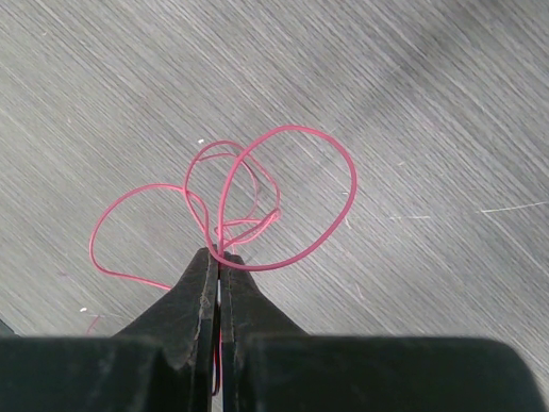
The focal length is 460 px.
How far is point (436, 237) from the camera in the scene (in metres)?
0.26

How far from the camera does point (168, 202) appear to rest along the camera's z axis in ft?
0.96

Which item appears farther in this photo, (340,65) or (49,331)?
(49,331)

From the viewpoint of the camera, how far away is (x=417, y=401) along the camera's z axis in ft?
0.11

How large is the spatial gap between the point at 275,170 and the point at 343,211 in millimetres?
44

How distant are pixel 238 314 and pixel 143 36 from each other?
20.5cm

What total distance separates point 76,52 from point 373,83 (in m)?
0.17

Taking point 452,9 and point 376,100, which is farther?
point 376,100

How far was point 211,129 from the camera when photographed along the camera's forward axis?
0.26 meters

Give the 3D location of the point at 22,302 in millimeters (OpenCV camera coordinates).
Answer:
(-222, 86, 384)

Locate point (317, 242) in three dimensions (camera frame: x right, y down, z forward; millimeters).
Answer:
(24, 21, 275)

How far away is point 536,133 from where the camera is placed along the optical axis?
222mm

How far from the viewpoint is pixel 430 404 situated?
0.03 m

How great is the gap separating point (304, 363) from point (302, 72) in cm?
21.7

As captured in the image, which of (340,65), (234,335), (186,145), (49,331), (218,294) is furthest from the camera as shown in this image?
(49,331)

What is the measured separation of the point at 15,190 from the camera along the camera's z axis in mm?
324

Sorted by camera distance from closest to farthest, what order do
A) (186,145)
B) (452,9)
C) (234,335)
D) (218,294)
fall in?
1. (234,335)
2. (218,294)
3. (452,9)
4. (186,145)

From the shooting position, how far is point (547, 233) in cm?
24.2

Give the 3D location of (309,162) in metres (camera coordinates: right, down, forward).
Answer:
(0.018, -0.024, 0.256)

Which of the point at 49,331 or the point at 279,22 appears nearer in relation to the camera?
the point at 279,22

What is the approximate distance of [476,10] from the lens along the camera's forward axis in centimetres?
20.5

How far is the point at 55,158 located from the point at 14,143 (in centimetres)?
3.5
